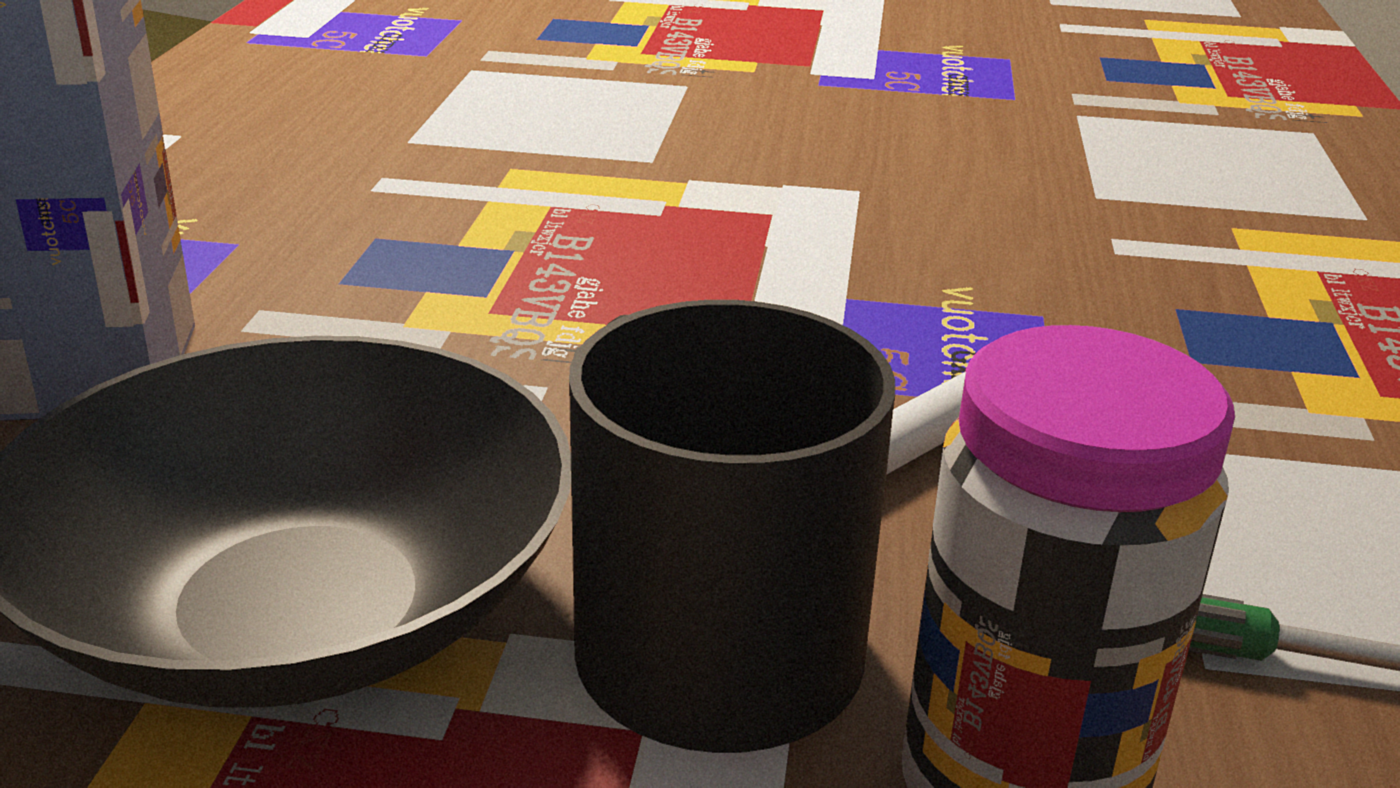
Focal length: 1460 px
Prompt: Is the bowl near column 276, row 516 or point column 1162, row 383 the nearer one?
Response: point column 1162, row 383

Prompt: Give the depth of the mug near column 726, row 545 relative to the camera. Measure in meters. Number only.
Response: 0.344

Prompt: How far into the scene is the jar near column 1066, row 562, counting from the camera (meters)? Number only.
Response: 0.297

Prompt: Is distance camera to point column 1166, row 748 smaller than 0.6m? Return a boolean.
Response: True

